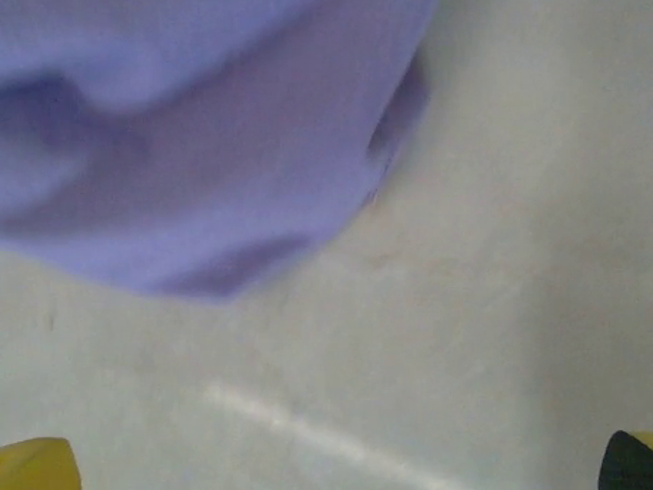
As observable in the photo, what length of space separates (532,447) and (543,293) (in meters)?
0.049

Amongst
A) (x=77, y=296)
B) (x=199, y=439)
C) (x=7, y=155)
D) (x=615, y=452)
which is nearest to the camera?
(x=615, y=452)

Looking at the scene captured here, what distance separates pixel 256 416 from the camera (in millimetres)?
212

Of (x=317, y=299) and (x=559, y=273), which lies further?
(x=317, y=299)

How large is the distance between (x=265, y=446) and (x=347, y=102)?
0.130 meters

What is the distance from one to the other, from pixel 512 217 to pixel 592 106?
0.039 m

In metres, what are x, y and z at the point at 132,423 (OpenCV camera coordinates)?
(-0.083, 0.076, 0.237)

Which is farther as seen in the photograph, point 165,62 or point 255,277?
point 255,277

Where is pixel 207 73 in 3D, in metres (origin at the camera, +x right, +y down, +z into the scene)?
(-0.038, -0.054, 0.179)

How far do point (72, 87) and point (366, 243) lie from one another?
10.9 cm

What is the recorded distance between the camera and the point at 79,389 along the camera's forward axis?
0.248 metres

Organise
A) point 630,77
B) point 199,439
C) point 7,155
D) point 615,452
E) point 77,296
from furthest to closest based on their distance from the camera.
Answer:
1. point 77,296
2. point 199,439
3. point 7,155
4. point 630,77
5. point 615,452

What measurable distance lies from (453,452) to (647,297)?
0.252 feet

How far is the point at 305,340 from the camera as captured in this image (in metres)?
0.203

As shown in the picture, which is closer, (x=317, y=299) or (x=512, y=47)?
(x=512, y=47)

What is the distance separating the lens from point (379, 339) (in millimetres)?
192

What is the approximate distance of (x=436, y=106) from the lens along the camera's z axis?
0.598ft

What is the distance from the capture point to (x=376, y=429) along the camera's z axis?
0.193m

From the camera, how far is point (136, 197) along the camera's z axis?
185 millimetres

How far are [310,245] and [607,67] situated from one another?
0.107 metres

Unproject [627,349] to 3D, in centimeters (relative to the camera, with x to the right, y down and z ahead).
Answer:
(8.8, 3.0, 16.1)

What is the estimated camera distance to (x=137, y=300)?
234mm

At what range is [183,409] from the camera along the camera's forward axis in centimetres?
22.6
